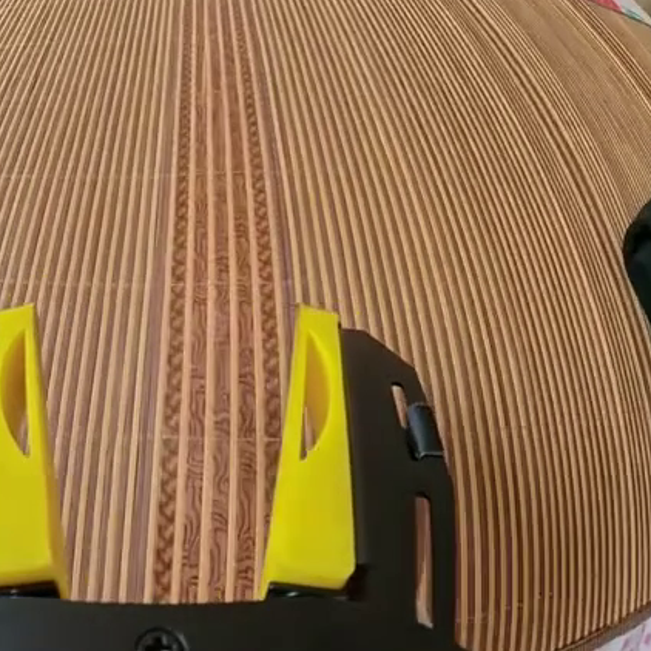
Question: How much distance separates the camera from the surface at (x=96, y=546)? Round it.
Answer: 19 centimeters

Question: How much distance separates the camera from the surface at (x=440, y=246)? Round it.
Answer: 33 centimeters

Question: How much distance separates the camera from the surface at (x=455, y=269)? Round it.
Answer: 32 centimeters

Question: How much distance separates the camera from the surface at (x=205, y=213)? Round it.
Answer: 29 centimeters

